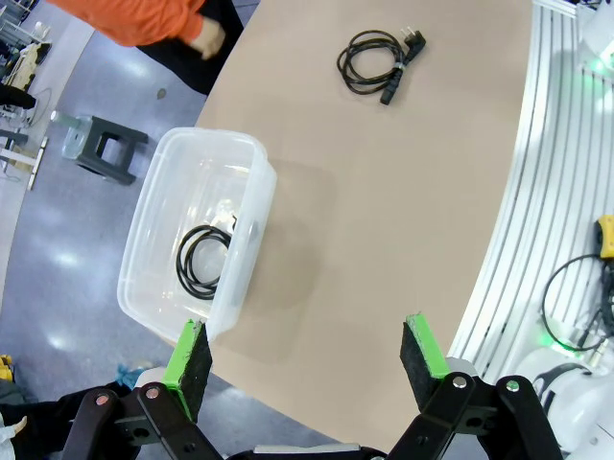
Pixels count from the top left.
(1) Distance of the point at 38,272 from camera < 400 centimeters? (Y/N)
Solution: Y
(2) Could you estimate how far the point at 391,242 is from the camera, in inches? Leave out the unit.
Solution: 20.6
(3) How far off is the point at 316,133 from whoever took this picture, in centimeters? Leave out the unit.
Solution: 59.2
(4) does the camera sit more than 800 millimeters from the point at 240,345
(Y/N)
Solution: N
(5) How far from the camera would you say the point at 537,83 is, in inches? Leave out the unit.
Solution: 23.6
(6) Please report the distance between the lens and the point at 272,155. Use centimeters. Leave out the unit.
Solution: 61.3
